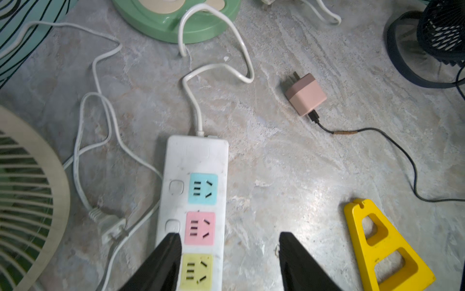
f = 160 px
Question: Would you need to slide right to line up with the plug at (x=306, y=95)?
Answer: yes

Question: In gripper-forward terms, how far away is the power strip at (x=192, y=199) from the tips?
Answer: About 8.4 centimetres, forward only.

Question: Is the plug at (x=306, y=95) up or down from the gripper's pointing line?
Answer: It's up.

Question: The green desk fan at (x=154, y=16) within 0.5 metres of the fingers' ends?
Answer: yes

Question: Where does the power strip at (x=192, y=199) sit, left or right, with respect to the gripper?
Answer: My answer: left.

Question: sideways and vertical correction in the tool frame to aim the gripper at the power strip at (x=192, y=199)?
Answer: You'd move 4.4 centimetres left and 5.0 centimetres down.

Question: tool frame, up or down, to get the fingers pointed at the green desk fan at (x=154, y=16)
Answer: Move the gripper up.

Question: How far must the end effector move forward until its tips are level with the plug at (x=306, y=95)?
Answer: That'd be 18.2 centimetres.

